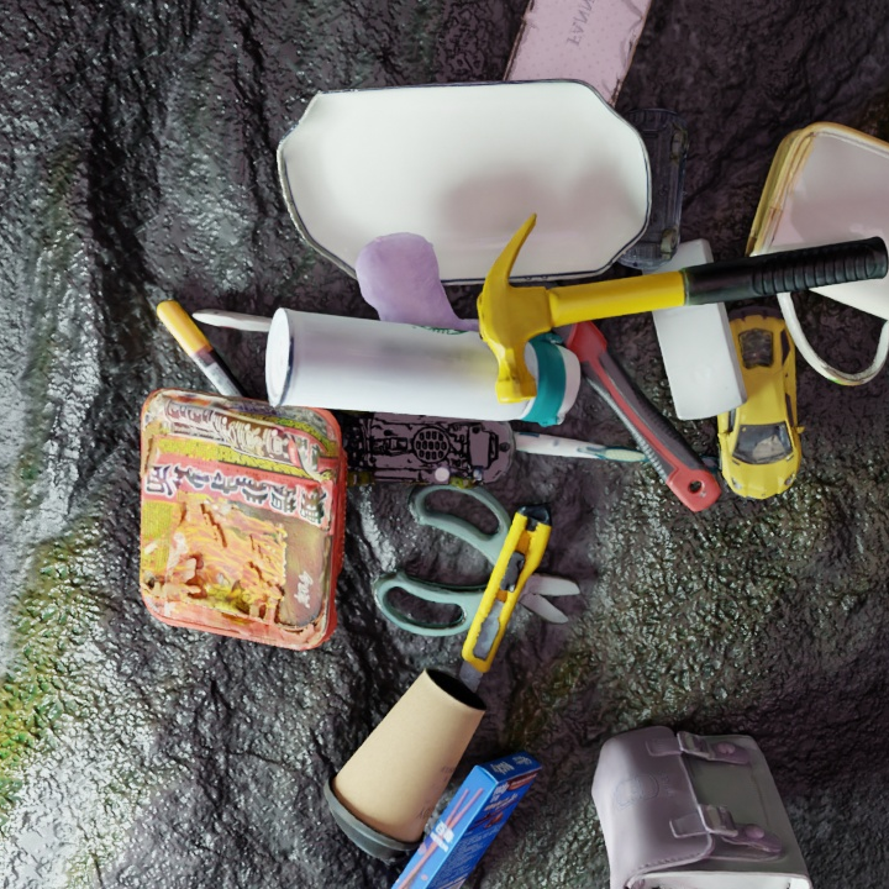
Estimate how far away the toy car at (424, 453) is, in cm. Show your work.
Endpoints: (344, 447), (515, 449)
Physical span: about 13.4 cm
Span in pixels = sqrt((515 - 344)^2 + (449 - 447)^2) = 171 px
Focal length: about 1130 px
Depth = focal length * physical span / span in pixels = 1130 * 13.4 / 171 = 88.5 cm
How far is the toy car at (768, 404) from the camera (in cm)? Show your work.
Endpoints: (760, 307), (759, 499)
Physical span: about 15.3 cm
Span in pixels = sqrt((760 - 759)^2 + (499 - 307)^2) = 192 px
Depth = focal length * physical span / span in pixels = 1130 * 15.3 / 192 = 90.0 cm
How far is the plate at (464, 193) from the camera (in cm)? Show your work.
Endpoints: (280, 186), (651, 172)
Physical span: about 26.9 cm
Span in pixels = sqrt((651 - 280)^2 + (186 - 172)^2) = 371 px
Depth = focal length * physical span / span in pixels = 1130 * 26.9 / 371 = 81.9 cm
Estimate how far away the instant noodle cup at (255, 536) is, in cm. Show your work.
Endpoints: (245, 399), (247, 640)
Physical span: about 18.2 cm
Span in pixels = sqrt((247 - 245)^2 + (640 - 399)^2) = 241 px
Depth = focal length * physical span / span in pixels = 1130 * 18.2 / 241 = 85.3 cm
